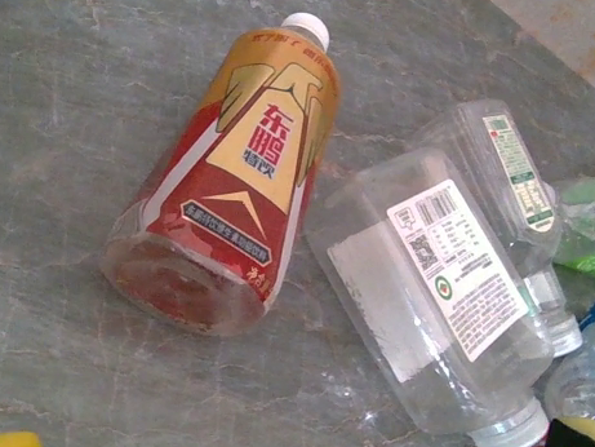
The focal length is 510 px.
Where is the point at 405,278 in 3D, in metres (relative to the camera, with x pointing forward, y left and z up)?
(0.242, -0.051, -0.026)

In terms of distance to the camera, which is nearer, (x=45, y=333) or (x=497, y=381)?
(x=45, y=333)

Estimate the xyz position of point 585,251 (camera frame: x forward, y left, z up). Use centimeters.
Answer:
(36.9, -20.8, -2.0)

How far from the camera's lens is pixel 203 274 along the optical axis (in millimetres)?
179

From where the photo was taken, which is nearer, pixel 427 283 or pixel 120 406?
pixel 120 406

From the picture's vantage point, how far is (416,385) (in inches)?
9.89

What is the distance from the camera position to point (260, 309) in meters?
0.191

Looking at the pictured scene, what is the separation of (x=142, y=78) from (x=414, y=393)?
0.218 meters

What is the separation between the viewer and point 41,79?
0.803 ft

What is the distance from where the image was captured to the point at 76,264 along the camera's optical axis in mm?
217

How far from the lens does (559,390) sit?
0.989 ft

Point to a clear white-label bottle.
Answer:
[434,295]

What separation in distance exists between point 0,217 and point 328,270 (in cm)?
15.8

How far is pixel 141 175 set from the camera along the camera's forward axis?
0.251 meters

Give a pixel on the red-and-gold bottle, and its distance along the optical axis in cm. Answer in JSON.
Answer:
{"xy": [240, 191], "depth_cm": 19.4}

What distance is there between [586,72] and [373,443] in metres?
0.503

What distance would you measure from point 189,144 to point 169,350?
0.091 m

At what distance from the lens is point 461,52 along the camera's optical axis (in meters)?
0.457

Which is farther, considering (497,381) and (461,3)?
(461,3)
